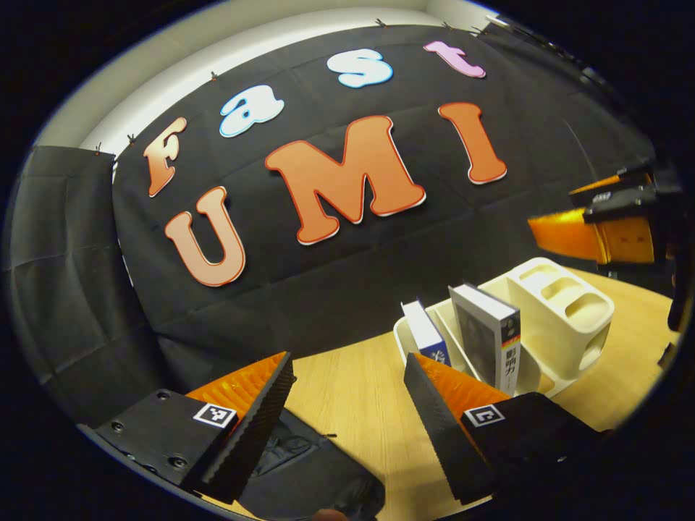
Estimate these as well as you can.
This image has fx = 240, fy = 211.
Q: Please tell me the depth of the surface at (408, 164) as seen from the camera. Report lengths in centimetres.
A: Around 56.2 centimetres.
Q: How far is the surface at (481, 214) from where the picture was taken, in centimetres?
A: Somewhere near 60.2 centimetres.
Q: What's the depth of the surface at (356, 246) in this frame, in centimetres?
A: Roughly 61.9 centimetres from the viewpoint.
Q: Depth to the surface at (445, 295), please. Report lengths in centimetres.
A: 66.4 centimetres from the camera.
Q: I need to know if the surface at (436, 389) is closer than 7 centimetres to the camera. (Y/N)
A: N
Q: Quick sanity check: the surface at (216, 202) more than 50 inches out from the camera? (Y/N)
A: N
